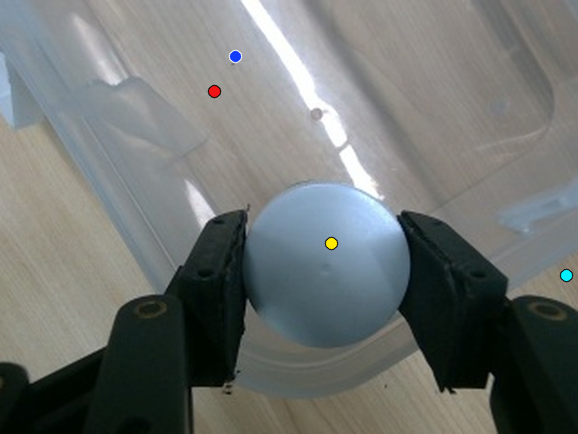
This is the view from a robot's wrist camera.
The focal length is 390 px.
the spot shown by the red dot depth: 19.5 centimetres
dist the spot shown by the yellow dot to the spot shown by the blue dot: 14.3 centimetres
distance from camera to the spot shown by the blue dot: 19.4 centimetres
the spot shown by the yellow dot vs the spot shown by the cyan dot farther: The spot shown by the cyan dot
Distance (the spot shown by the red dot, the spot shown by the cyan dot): 19.9 centimetres
